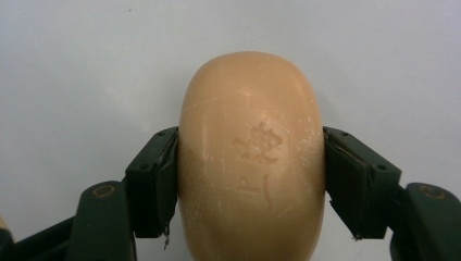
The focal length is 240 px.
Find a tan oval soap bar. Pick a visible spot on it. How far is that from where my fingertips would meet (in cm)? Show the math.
Where the fingertips would meet: at (248, 144), depth ≈ 11.2 cm
Tan oval soap bar: at (251, 165), depth ≈ 7.5 cm
Ahead = object depth − fingertip depth = 7.5 − 11.2 = -3.7 cm
Right of the fingertips ≈ -0.2 cm
Down from the fingertips ≈ 0.5 cm
Distance = √(ahead² + right² + down²) = √((-3.7)² + (-0.2)² + 0.5²) = 3.7 cm
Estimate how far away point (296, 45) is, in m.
0.16
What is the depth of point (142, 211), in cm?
7.0
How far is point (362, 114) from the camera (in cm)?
16.0
